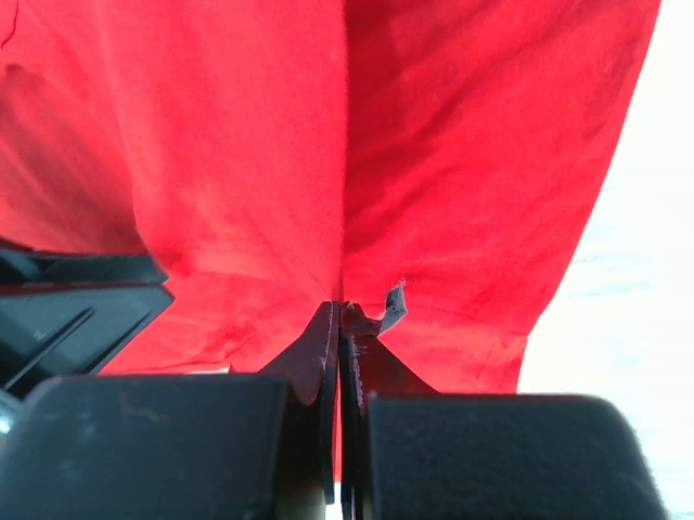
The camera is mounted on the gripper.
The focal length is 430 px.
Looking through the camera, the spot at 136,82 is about 184 millimeters away.
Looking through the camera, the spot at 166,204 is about 216 millimeters away.
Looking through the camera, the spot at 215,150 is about 199 millimeters away.
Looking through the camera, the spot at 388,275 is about 208 millimeters away.
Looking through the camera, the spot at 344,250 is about 208 millimeters away.
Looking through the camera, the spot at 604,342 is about 193 millimeters away.
